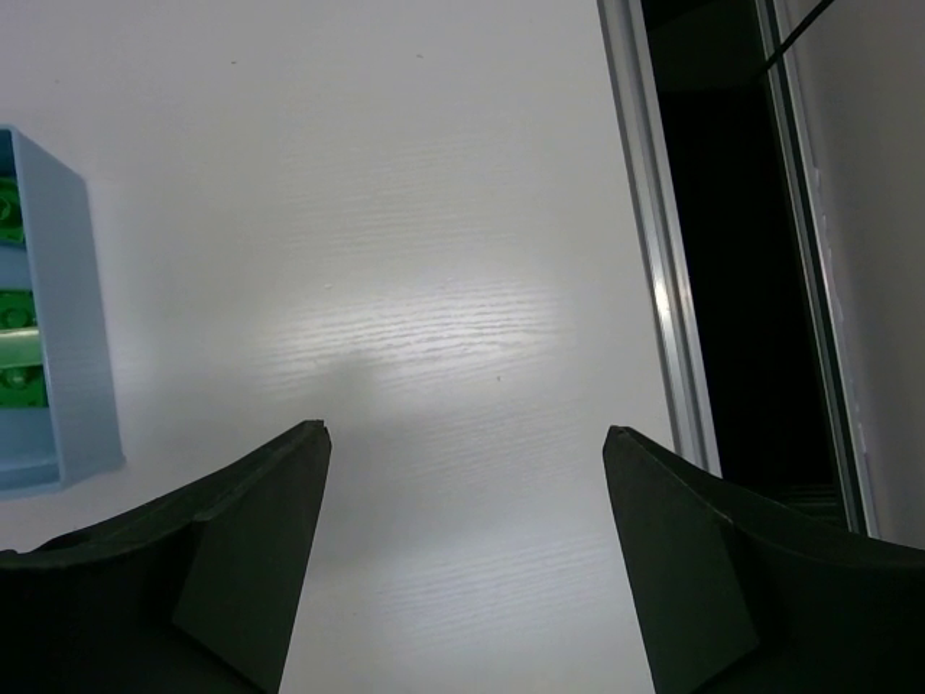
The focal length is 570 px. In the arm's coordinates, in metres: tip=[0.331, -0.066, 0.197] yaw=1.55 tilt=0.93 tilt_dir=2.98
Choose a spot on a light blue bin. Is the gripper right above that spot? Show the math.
Light blue bin: pixel (84, 441)
Going straight down, the gripper lands at: (402, 409)
Error right in the image ≈ -0.161 m
Error up in the image ≈ -0.013 m
Image right, in the arm's axes = (cos(yaw), sin(yaw)) = (cos(1.55), sin(1.55)) = (0.021, 1.000)
Image up, in the arm's axes = (-sin(yaw), cos(yaw)) = (-1.000, 0.021)
Move = error right * image right + error up * image up = -0.161 * (0.021, 1.000) + (-0.013) * (-1.000, 0.021) = (0.010, -0.161) m
New position = tip + move = (0.331, -0.066) + (0.010, -0.161) = (0.341, -0.227) m
Distance to move = sqrt(0.010^2 + (-0.161)^2) = 0.161 m
Lined up (within 0.02 m)? 0.161 >= 0.02, so no
